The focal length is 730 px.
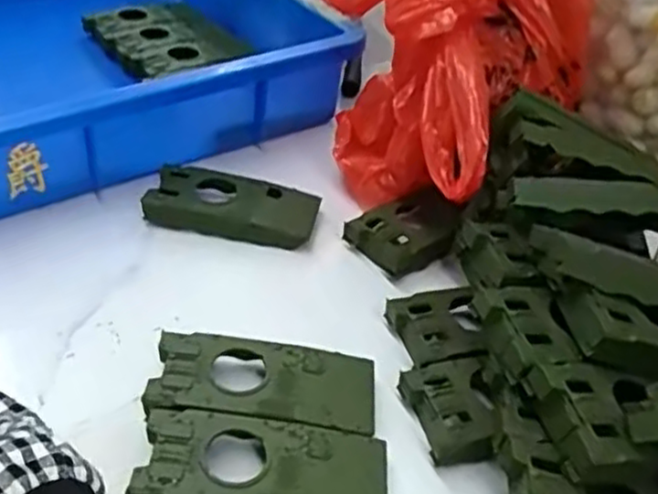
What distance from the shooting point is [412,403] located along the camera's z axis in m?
0.344

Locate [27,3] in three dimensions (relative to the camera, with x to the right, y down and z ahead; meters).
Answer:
(-0.303, -0.246, 0.718)

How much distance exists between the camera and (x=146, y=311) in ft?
1.292

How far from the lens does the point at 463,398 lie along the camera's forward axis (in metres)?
0.339

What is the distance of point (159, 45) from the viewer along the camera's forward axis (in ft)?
1.968

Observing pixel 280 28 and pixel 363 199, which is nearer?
pixel 363 199

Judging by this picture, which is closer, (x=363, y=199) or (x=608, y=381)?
(x=608, y=381)

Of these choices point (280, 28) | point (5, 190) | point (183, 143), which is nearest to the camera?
point (5, 190)

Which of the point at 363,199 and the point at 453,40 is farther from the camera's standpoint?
the point at 363,199

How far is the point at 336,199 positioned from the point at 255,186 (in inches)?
2.13

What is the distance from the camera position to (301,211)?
17.77 inches

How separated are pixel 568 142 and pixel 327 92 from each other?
203 millimetres

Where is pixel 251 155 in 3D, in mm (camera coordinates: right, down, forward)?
(-56, -67, 530)

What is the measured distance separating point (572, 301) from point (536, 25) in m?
0.180

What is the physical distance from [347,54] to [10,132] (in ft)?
0.778

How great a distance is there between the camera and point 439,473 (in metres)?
0.326

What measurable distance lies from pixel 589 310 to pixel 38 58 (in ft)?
1.892

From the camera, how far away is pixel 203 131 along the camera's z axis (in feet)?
1.586

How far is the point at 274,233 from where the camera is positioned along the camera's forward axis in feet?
1.435

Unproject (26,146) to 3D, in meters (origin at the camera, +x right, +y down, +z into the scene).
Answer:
(-0.176, -0.058, 0.415)

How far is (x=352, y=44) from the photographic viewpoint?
1.673 ft

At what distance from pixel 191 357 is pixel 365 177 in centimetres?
17.5

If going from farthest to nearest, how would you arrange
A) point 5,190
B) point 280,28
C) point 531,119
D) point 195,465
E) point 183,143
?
point 280,28 > point 183,143 > point 5,190 > point 531,119 > point 195,465
